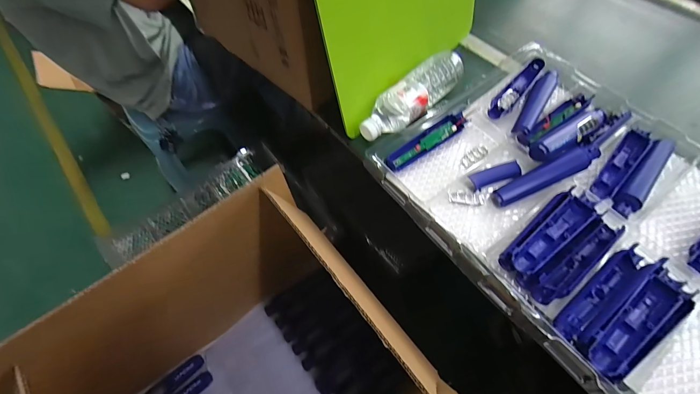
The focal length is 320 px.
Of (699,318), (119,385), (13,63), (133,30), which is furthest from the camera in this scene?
(13,63)

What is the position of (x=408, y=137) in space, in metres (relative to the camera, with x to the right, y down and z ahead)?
(0.103, -0.104, 0.565)

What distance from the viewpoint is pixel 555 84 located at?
58.6 cm

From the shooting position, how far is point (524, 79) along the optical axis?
0.602 m

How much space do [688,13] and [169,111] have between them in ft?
4.496

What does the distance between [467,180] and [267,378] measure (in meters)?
0.626

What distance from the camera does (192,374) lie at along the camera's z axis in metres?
0.740

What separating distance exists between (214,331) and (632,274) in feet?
2.889

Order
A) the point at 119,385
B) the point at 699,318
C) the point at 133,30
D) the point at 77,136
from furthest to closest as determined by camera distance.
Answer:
the point at 77,136 > the point at 133,30 > the point at 119,385 > the point at 699,318

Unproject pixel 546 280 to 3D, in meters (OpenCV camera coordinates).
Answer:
(0.252, 0.107, 0.415)

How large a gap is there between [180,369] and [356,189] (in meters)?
0.672

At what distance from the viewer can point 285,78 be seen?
57.5cm

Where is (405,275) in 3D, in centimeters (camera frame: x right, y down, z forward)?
(17.5, 24.7, 101.5)

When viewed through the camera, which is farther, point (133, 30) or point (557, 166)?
point (133, 30)

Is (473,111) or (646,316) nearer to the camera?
(646,316)

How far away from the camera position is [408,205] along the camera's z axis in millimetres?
486

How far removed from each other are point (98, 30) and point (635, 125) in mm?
1050

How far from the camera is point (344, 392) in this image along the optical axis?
708 millimetres

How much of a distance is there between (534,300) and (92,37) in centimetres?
98.7

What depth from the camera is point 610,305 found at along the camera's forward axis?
407 mm

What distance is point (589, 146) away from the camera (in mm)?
494

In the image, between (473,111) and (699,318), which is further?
(473,111)

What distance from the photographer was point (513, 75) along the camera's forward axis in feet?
2.008
